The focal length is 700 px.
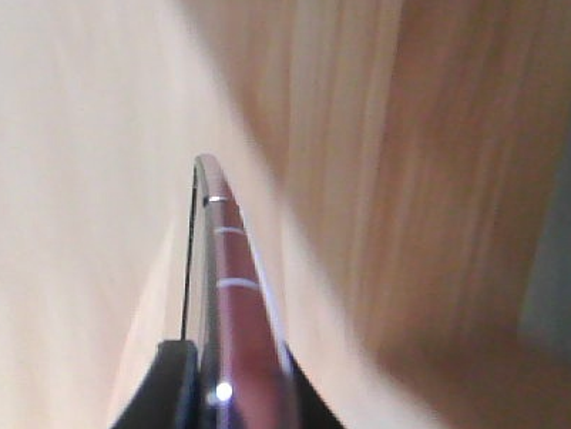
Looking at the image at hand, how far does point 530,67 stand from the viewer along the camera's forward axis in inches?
13.00

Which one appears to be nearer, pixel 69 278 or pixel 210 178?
pixel 210 178

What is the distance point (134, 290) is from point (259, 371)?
0.157 metres

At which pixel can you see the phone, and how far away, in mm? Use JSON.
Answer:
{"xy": [242, 324], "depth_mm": 89}

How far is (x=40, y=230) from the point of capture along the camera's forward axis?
8.30 inches

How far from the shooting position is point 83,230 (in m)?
0.219

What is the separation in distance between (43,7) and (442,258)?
211mm

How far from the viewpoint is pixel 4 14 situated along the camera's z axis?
0.613 ft

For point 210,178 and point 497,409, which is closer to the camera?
point 210,178

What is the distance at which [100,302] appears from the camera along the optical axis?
0.756ft

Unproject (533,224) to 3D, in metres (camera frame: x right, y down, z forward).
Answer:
(0.121, 0.005, 0.365)

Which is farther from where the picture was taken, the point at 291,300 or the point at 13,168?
the point at 291,300

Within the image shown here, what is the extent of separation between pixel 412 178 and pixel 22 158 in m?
0.166

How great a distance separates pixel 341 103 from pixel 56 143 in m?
0.111

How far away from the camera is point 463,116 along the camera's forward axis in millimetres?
309

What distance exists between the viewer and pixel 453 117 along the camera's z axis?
306mm

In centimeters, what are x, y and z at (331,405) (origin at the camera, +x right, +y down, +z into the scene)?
(2.0, 8.4, 31.5)

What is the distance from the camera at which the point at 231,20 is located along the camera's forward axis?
0.230m
